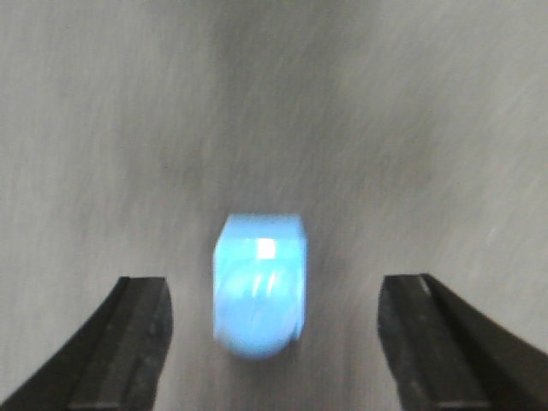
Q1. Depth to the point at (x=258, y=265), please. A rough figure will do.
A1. 0.14 metres

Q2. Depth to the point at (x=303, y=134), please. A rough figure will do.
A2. 0.18 metres

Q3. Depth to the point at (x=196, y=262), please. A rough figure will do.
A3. 0.19 metres

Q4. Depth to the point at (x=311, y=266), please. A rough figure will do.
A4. 0.19 metres

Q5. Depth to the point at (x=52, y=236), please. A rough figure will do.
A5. 0.19 metres

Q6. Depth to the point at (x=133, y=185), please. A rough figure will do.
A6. 0.18 metres

